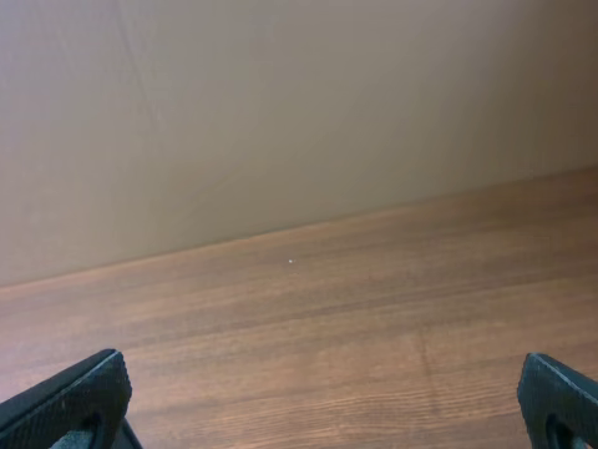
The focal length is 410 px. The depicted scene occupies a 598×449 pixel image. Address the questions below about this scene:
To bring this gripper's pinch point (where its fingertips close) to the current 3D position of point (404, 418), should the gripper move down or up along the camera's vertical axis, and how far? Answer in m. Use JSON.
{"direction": "down", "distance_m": 0.110}

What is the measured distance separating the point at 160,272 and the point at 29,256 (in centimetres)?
24.5

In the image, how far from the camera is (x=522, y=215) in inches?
20.27

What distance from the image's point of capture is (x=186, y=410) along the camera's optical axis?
355 millimetres

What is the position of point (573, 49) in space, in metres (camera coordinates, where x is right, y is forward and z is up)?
(0.379, 0.528, 0.241)

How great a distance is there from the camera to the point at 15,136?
1.965 ft

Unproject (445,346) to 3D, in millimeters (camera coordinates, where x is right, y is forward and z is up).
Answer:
(129, 347, -107)

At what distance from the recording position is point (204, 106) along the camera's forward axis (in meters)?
0.574

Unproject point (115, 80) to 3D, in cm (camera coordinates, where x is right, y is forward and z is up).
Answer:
(-24.8, 56.2, 19.5)

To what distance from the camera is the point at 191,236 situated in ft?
2.171

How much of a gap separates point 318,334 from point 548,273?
0.245m

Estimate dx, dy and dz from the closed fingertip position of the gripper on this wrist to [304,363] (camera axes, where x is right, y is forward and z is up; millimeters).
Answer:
(0, 278, -93)

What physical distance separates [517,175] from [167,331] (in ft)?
1.791

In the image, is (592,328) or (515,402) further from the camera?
(592,328)

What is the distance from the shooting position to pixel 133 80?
22.09 inches

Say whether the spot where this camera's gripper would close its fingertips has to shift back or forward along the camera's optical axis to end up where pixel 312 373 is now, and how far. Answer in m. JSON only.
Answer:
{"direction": "forward", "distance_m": 0.265}

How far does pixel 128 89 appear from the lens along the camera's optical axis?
0.566 m

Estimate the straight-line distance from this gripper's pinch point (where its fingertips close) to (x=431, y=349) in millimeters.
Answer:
287

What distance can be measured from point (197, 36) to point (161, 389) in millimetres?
427

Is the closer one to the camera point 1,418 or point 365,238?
point 1,418

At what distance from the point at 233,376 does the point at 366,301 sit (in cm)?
15.5

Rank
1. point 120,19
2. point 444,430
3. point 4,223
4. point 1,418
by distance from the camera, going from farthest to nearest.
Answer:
1. point 4,223
2. point 120,19
3. point 444,430
4. point 1,418

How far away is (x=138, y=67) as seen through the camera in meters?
0.554

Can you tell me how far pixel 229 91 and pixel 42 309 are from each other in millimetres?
406

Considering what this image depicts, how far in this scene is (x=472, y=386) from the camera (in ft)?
1.001

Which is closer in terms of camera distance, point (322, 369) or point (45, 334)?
point (322, 369)

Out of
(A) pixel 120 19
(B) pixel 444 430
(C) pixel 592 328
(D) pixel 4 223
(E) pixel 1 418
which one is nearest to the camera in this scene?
(E) pixel 1 418
